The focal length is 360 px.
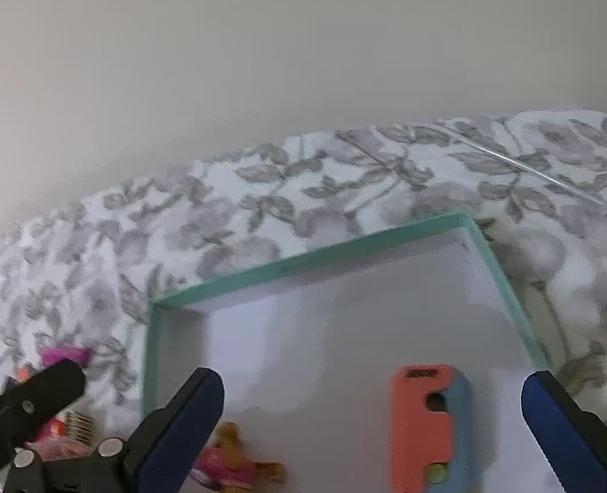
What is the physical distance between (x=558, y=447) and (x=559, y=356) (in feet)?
0.422

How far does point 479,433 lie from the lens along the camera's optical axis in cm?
15.4

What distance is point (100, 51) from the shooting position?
32.7cm

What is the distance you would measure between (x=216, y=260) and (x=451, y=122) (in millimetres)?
257

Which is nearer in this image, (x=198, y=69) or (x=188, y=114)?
(x=198, y=69)

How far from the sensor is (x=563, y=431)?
64 millimetres

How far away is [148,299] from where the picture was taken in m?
0.289

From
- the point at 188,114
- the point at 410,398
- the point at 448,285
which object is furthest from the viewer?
the point at 188,114

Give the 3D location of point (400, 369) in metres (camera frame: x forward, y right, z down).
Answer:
(0.173, 0.049, 0.064)

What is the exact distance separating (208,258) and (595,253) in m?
0.300

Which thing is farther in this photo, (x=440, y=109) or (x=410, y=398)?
(x=440, y=109)

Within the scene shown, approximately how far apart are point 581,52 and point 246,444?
1.531ft

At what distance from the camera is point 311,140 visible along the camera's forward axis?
358 mm

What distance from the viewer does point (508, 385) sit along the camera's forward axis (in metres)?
0.164

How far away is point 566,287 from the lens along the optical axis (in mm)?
187

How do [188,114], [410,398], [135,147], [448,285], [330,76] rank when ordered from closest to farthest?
[410,398] → [448,285] → [330,76] → [188,114] → [135,147]

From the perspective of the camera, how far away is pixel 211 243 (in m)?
0.305

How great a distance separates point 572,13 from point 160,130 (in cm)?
47.7

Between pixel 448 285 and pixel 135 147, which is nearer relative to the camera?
pixel 448 285

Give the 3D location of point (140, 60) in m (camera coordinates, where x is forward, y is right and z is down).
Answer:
(0.337, -0.192, -0.206)

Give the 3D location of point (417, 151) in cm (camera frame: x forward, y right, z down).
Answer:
(30.6, 10.0, -8.8)

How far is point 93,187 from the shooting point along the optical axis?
18.78 inches

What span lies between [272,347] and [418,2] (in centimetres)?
32.1
